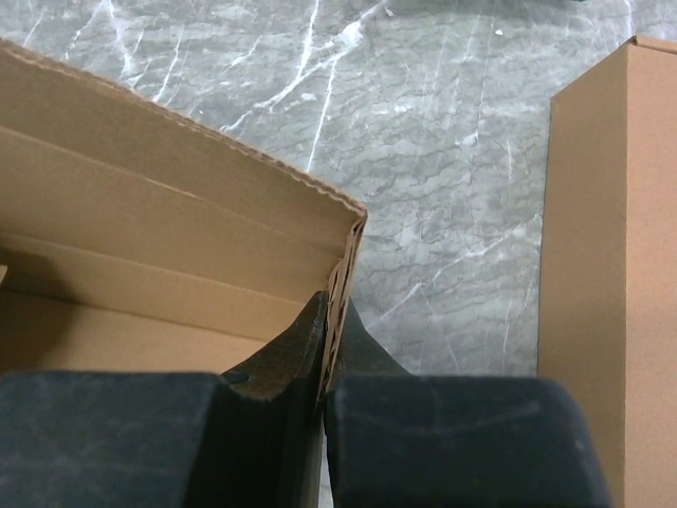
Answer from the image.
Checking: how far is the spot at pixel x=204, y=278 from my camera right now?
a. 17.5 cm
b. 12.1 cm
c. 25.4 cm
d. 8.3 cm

a

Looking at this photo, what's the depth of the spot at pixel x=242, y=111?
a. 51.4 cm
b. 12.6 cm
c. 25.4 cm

c

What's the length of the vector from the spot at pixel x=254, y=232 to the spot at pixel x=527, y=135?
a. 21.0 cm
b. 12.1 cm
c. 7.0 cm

a

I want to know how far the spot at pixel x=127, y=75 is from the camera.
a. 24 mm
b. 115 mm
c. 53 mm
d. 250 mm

d

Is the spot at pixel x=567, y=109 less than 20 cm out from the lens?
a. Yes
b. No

b

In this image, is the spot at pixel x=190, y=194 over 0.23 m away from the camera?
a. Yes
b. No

b

